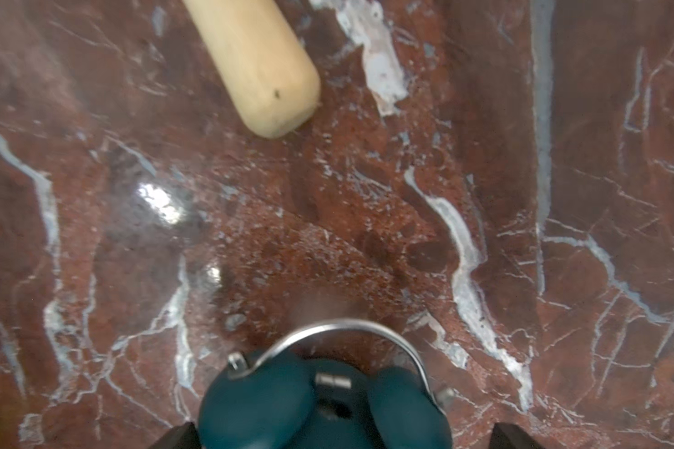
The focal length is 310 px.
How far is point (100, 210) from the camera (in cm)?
10.3
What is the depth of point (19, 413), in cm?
12.6
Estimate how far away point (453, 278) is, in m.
0.123
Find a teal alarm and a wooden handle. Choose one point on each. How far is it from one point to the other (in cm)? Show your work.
Teal alarm: pixel (321, 440), depth ≈ 9.1 cm
Wooden handle: pixel (264, 65), depth ≈ 7.1 cm
Gap in the image plane ≈ 9.3 cm
Depth gap = 9.1 - 7.1 = 2.0 cm
Total distance = √(gap in the image plane² + depth gap²) = √(9.3² + 2.0²) = 9.5 cm
